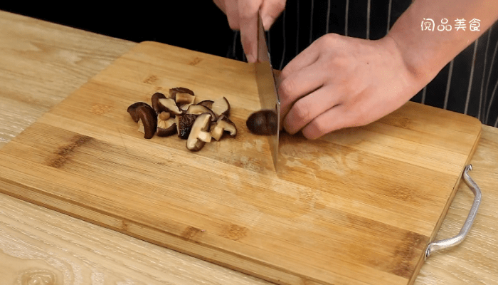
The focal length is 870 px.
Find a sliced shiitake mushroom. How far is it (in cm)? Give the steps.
Pixel: (199, 132)
Edge pixels: (193, 150), (207, 112)
Size in the image = √((207 − 193)² + (150 − 112)²) = 40 px
Actual size ≈ 4.2 cm
Depth = focal length × actual size / size in the image = 870 × 4.2 / 40 = 91.3 cm
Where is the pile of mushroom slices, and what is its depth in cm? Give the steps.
Pixel: (184, 117)
Edge pixels: (127, 110), (234, 124)
Size in the image = √((234 − 127)² + (124 − 110)²) = 108 px
Actual size ≈ 11.4 cm
Depth = focal length × actual size / size in the image = 870 × 11.4 / 108 = 91.8 cm
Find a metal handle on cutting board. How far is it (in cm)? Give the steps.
Pixel: (467, 221)
Edge pixels: (424, 259), (472, 166)
Size in the image = √((472 − 424)² + (259 − 166)²) = 105 px
Actual size ≈ 9.6 cm
Depth = focal length × actual size / size in the image = 870 × 9.6 / 105 = 79.5 cm
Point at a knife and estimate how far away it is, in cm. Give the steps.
Pixel: (267, 88)
Edge pixels: (259, 13), (276, 171)
Size in the image = √((276 − 259)² + (171 − 13)²) = 159 px
Actual size ≈ 17.1 cm
Depth = focal length × actual size / size in the image = 870 × 17.1 / 159 = 93.6 cm
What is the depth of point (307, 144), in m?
0.913
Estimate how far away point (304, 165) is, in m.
0.878
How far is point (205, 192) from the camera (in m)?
0.842
